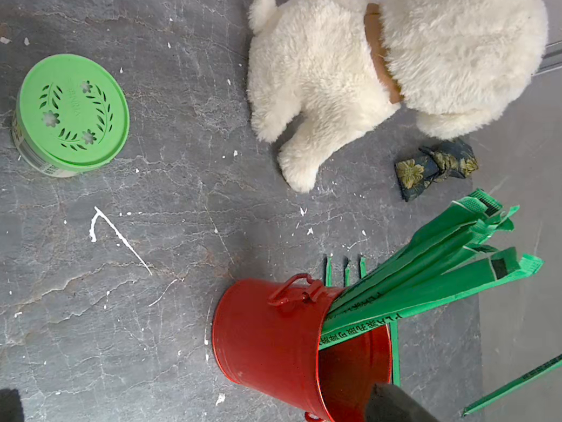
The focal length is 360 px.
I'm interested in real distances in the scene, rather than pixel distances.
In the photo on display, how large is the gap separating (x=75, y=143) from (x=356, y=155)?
1.300 feet

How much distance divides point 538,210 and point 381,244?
0.443 m

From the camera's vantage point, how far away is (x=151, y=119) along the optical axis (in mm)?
292

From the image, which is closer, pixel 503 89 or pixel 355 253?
pixel 503 89

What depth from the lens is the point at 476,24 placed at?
29.3cm

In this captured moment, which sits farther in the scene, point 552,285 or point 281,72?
point 552,285

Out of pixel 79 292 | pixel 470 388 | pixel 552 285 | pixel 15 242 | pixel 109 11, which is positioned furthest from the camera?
pixel 552 285

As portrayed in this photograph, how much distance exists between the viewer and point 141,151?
0.282 meters

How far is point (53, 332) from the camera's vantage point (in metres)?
0.221

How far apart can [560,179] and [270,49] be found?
70.5 cm

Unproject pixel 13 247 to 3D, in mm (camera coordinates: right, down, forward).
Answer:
(-175, 23, 205)

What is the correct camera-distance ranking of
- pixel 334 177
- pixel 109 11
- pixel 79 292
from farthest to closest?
pixel 334 177, pixel 109 11, pixel 79 292

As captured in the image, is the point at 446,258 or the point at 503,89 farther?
the point at 503,89

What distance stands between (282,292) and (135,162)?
0.499 feet

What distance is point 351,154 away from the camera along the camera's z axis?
51.6 centimetres

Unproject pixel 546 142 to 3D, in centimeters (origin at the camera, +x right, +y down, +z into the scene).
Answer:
(49.1, -12.4, 83.8)

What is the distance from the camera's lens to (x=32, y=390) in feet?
0.685

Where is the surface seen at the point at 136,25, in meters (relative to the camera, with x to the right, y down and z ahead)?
(-0.123, -0.149, 0.288)

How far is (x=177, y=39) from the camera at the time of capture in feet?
1.048

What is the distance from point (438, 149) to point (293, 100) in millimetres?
386

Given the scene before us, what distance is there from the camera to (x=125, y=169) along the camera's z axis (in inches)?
10.65

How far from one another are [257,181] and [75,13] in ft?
0.713

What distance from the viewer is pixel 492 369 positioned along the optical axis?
32.60 inches
